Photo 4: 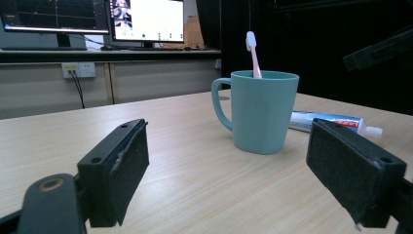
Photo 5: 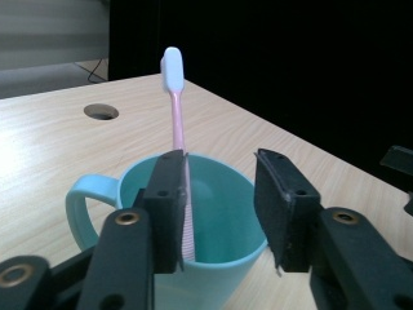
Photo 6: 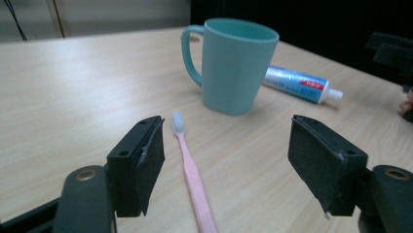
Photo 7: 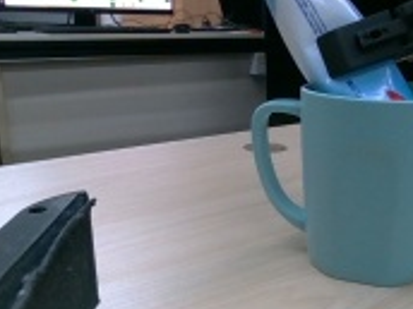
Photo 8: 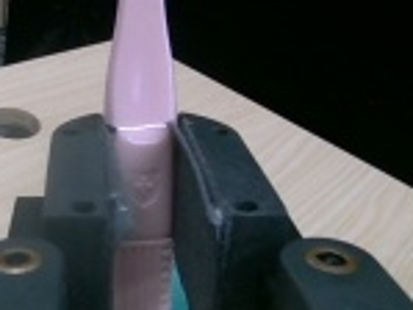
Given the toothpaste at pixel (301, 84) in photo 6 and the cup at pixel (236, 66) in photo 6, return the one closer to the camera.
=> the cup
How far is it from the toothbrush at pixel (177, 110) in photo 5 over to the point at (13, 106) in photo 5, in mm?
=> roughly 288 mm
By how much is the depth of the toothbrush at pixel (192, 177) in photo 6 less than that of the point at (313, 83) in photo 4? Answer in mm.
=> 853 mm
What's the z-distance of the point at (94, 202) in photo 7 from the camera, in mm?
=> roughly 407 mm
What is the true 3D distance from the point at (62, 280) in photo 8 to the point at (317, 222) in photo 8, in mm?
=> roughly 438 mm
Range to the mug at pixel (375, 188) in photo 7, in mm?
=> roughly 254 mm
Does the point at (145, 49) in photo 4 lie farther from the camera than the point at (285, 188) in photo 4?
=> yes
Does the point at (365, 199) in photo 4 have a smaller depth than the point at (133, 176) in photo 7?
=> yes
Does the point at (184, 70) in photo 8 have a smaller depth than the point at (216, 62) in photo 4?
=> yes
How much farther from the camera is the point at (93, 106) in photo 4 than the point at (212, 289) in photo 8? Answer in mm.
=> 1280 mm
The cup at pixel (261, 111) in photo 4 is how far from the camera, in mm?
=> roughly 255 mm
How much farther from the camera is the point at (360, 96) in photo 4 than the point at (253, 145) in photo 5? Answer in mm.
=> 439 mm
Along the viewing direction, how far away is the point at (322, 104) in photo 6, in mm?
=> roughly 337 mm
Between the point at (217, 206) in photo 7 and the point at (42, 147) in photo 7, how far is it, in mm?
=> roughly 1238 mm
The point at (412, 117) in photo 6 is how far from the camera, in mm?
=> roughly 327 mm
